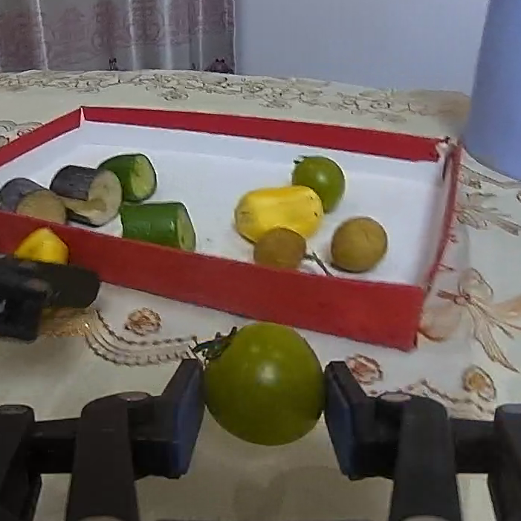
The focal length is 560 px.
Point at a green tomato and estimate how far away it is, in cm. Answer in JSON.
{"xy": [264, 395], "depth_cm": 12.9}
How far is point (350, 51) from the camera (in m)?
1.23
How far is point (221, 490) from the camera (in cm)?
18.0
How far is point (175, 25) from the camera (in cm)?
132.9
